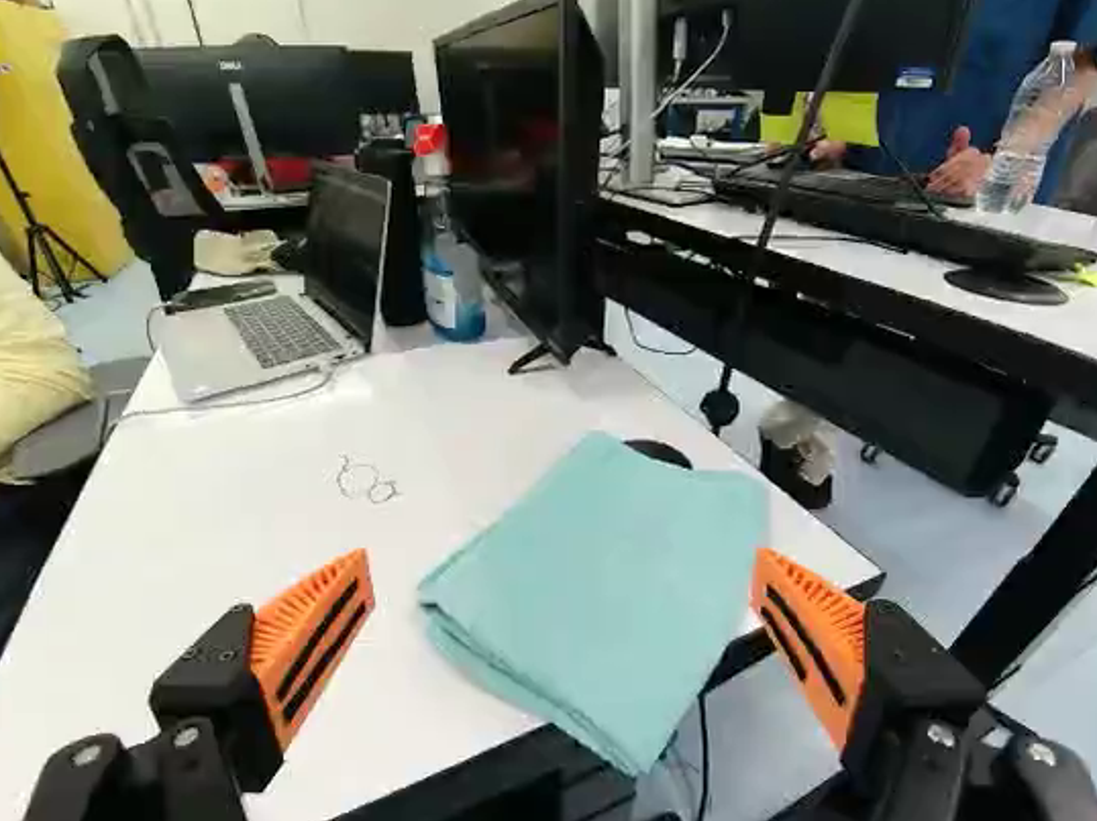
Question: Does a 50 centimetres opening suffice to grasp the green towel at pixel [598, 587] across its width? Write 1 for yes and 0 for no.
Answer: 1

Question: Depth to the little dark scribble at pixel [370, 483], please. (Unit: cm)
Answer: about 45.1 centimetres

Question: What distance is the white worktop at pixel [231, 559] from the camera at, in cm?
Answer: about 37.5 centimetres

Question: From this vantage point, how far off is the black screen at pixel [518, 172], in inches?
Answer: about 21.7 inches

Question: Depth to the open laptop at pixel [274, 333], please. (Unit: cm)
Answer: about 70.9 centimetres

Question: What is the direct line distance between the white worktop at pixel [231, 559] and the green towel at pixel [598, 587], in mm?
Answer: about 283 millimetres

